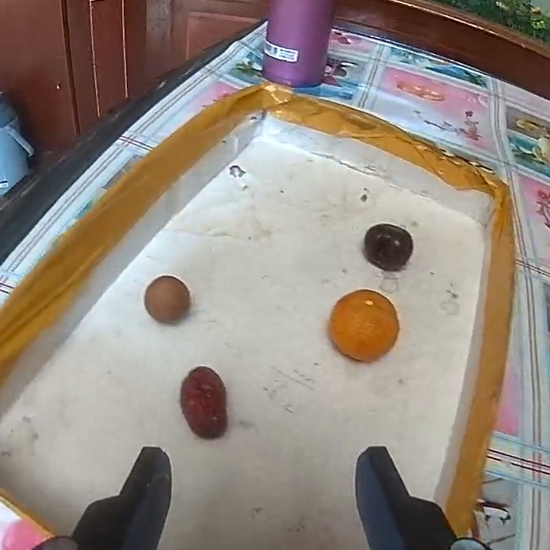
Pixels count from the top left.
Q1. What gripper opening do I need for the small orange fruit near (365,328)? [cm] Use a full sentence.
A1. The small orange fruit near (365,328) is approximately 3.1 cm in width.

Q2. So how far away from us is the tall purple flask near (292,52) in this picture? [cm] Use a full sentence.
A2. The distance from the camera to the tall purple flask near (292,52) is 38.6 cm.

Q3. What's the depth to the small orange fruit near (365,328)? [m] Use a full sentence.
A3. The small orange fruit near (365,328) lies at roughly 0.204 m from the camera.

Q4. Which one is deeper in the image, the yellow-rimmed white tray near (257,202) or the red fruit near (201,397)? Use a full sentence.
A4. Of the red fruit near (201,397) and the yellow-rimmed white tray near (257,202), the one farther from the camera is the yellow-rimmed white tray.

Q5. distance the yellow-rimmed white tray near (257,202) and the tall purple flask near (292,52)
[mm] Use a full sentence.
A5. In the real scene, the yellow-rimmed white tray near (257,202) and the tall purple flask near (292,52) are separated by 213 mm, point to point.

